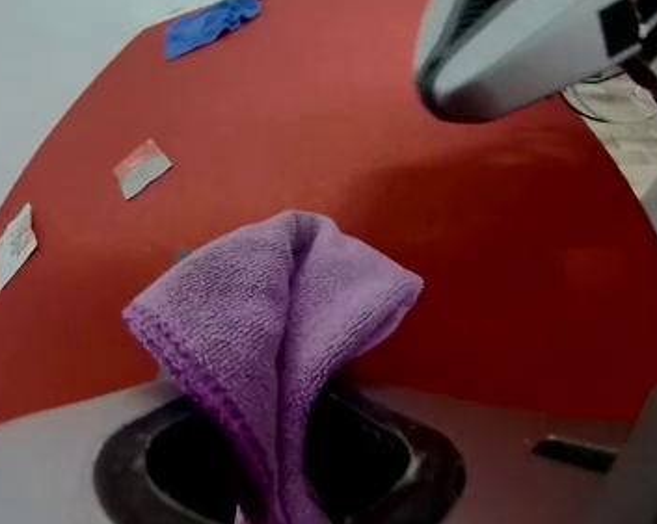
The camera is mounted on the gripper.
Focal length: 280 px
<question>What's the straight distance from the cloth at (280,311) over to the point at (445,4) (millimetres)? Leave out the unit.</question>
<answer>143</answer>
<question>I'd like to know the distance between the point at (12,272) and the point at (371,214). (Unit: millimetres) Leave out the unit.</question>
<answer>390</answer>
<question>What depth does the camera see the point at (445,4) at (millimetres)? Leave out the unit.</question>
<answer>91</answer>
<question>Say the depth of the cloth at (280,311). (Unit: millimetres) Leave out the unit.</question>
<answer>95</answer>
<question>In terms of depth, which comes first from the camera: the point at (218,353) or the point at (371,214)?</question>
<answer>point at (218,353)</answer>
<question>How far are the point at (505,147) and the point at (294,47) from each other (millimetres)? Leave out the unit.</question>
<answer>311</answer>
